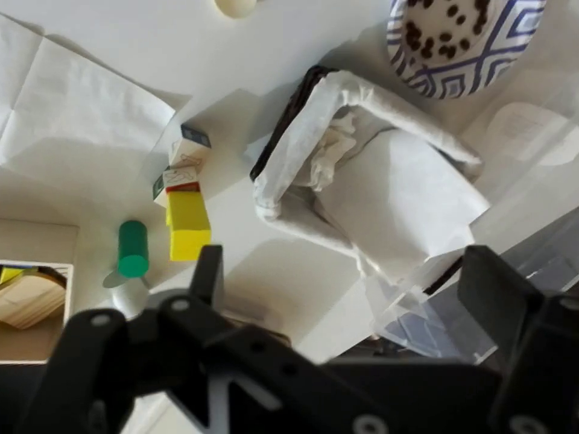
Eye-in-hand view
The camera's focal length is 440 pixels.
Q1. Tell me how far into the scene the point at (30,179) sits, measured from the camera.
A1. Around 15.5 in.

Q2. How far does the point at (267,32) lie from the point of view of this shot?
A2. Roughly 15.2 in.

Q3. In this picture, how far from the camera is the point at (88,67)?
A3. Approximately 14.0 in.

Q4. How far does the point at (409,122) lie from the point of view of this shot?
A4. Approximately 15.5 in.

Q5. camera to the point at (278,198) distance pls
A5. Estimated at 15.3 in.

Q6. Give me the range from the camera to the point at (164,128).
A6. Close to 15.9 in.

